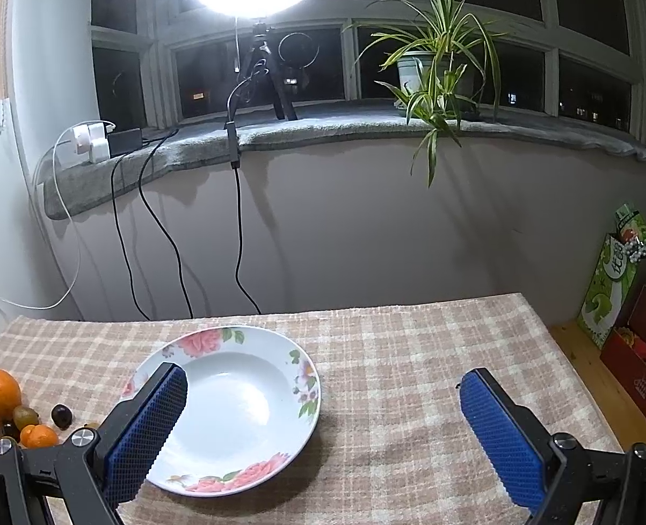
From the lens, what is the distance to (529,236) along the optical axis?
21.12 inches

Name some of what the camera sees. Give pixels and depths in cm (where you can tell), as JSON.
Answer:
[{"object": "white flowered plate", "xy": [298, 365], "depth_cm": 27.5}, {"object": "potted plant", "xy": [432, 64]}]

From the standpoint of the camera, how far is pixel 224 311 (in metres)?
0.602

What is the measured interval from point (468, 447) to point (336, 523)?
0.382 ft

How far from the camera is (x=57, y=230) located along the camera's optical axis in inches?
19.77

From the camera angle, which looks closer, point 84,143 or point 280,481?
point 280,481

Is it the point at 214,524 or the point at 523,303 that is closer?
the point at 214,524

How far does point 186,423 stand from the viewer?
246 mm

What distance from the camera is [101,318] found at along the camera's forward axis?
608mm

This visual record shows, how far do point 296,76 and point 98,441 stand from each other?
1.256 meters

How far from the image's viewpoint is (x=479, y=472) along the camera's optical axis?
0.189 m

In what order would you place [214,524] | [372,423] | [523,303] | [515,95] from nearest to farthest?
1. [214,524]
2. [372,423]
3. [523,303]
4. [515,95]

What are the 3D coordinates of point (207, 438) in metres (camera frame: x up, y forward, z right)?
(-0.145, 0.234, -0.096)

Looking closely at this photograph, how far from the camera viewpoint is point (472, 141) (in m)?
0.456

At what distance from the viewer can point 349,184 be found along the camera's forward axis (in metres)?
0.491

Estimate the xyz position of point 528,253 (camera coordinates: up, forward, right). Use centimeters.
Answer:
(2.1, 55.5, 39.9)

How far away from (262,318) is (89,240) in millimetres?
415

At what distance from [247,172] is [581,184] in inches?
24.17
